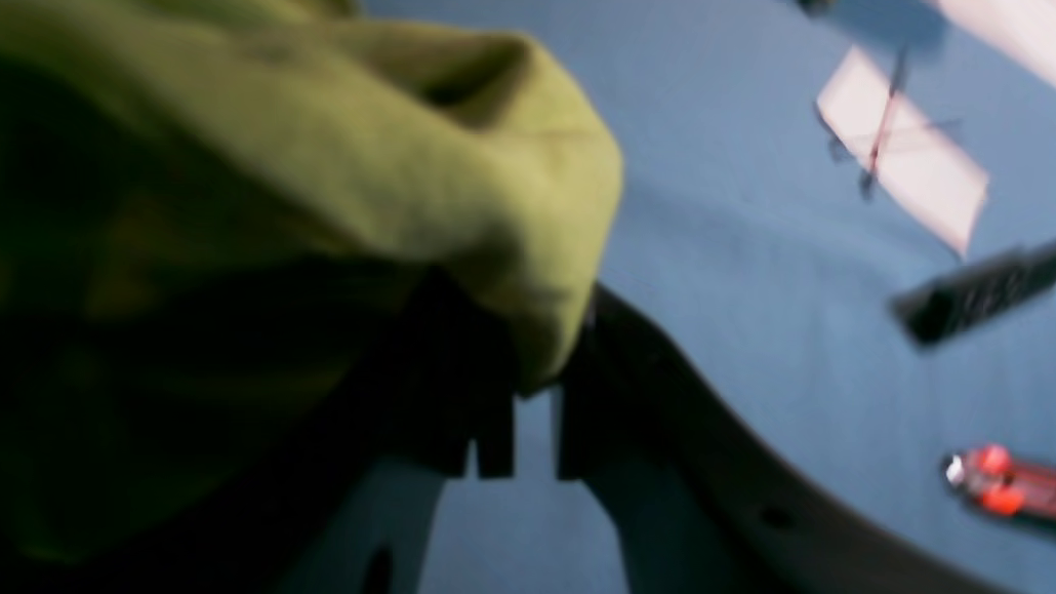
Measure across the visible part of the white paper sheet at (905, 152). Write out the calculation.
Actual size ~ 14.4 cm
Edges: (830, 78), (975, 220)
Apparent size = sqrt((975 - 830)**2 + (220 - 78)**2) = 203 px
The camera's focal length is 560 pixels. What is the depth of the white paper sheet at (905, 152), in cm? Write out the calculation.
Depth = focal length * actual size / apparent size = 560 * 14.4 / 203 = 39.7 cm
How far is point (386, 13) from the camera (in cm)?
25.5
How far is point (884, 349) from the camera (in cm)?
31.8
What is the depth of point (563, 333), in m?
0.09
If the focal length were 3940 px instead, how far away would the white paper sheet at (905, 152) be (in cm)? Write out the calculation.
Depth = focal length * actual size / apparent size = 3940 * 14.4 / 203 = 279.5 cm
